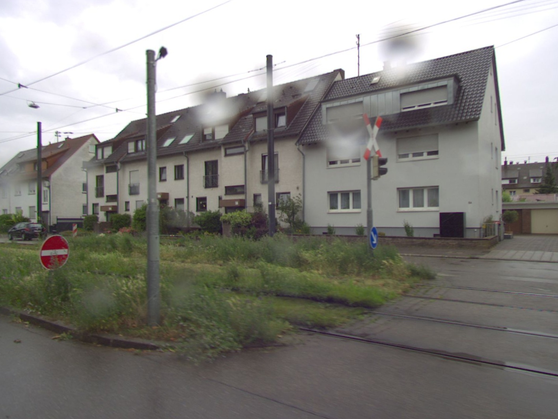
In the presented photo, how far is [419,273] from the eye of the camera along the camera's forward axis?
9.51 metres

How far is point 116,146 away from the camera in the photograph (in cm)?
3981

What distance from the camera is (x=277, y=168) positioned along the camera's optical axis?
90.0 feet

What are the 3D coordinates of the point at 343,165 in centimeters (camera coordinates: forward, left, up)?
(2433, -401, 263)

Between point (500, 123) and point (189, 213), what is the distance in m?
24.0

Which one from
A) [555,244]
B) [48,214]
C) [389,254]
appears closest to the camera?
[389,254]

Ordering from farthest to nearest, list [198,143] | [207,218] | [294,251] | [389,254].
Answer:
[198,143] → [207,218] → [294,251] → [389,254]

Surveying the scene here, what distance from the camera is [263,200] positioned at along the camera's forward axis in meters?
27.8

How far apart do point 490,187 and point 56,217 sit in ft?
148

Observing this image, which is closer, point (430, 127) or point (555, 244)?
point (555, 244)

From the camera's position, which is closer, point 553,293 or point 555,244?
point 553,293

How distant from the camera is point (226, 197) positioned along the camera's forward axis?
95.3 feet

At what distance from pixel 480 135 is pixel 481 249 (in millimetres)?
6818

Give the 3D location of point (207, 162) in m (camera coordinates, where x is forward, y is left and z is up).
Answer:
(31.15, 5.63, 3.57)

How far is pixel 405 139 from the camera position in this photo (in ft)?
72.4

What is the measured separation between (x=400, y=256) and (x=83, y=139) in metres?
50.6

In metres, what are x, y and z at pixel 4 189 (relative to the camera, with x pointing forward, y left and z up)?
(53.57, 37.02, 2.59)

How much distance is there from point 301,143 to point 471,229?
11095 millimetres

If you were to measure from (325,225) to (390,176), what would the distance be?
5.04 m

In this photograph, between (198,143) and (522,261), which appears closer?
(522,261)

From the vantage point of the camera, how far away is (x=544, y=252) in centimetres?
1479

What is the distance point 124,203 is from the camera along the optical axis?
123ft

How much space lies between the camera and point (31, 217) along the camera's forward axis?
49.0 meters
